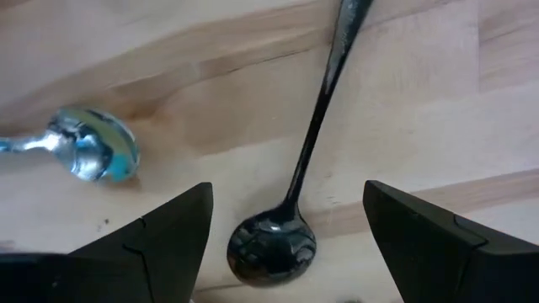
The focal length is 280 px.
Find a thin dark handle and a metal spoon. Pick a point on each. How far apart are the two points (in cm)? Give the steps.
Thin dark handle: at (352, 13), depth: about 11.6 cm
Metal spoon: at (87, 137), depth: about 12.2 cm
Difference across the image: about 12.8 cm
Depth difference = 12.2 - 11.6 = 0.6 cm
Total distance = sqrt(difference across the image^2 + depth difference^2) = sqrt(12.8^2 + 0.6^2) = 12.8 cm
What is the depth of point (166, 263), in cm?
6.8
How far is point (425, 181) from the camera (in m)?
0.141
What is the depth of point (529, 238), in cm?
14.7
